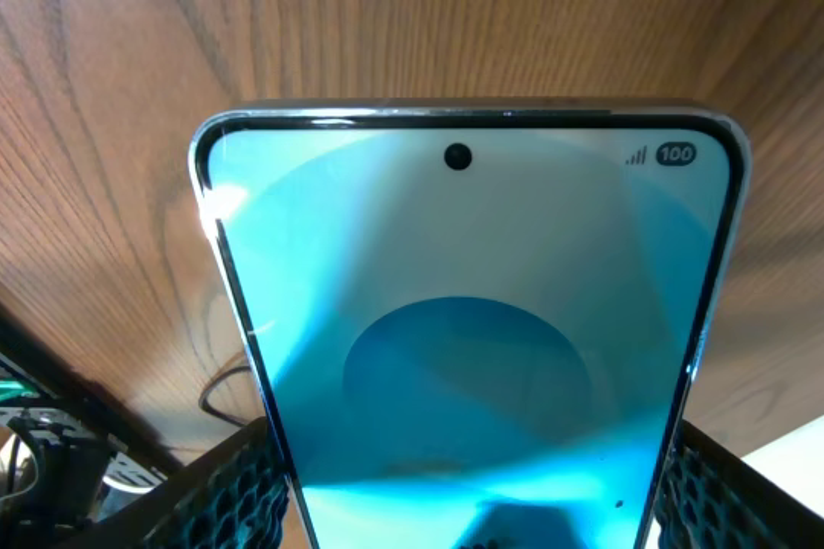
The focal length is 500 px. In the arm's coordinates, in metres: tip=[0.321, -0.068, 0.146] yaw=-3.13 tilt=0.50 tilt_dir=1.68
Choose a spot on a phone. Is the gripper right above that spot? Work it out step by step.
Phone: at (472, 249)
Where the gripper would land: (459, 450)
Error right in the picture: about 0.002 m
Error up in the picture: about 0.043 m
Picture right, in the arm's axes = (cos(yaw), sin(yaw)) = (cos(-3.13), sin(-3.13)) = (-1.000, -0.012)
Picture up, in the arm's axes = (-sin(yaw), cos(yaw)) = (0.012, -1.000)
Move = error right * picture right + error up * picture up = 0.002 * (-1.000, -0.012) + 0.043 * (0.012, -1.000) = (-0.001, -0.043) m
Target = tip + move = (0.321, -0.068) + (-0.001, -0.043) = (0.320, -0.111) m
Distance to move = sqrt((-0.001)^2 + (-0.043)^2) = 0.043 m
Lined up (within 0.02 m)? 0.043 >= 0.02, so no
